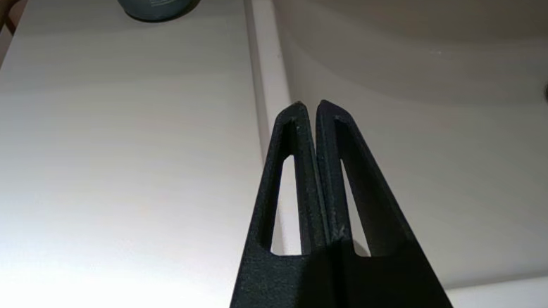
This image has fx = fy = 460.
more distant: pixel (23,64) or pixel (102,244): pixel (23,64)
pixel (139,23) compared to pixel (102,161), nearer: pixel (102,161)
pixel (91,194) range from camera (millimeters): 319
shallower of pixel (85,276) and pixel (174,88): pixel (85,276)
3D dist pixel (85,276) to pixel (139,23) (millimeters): 251
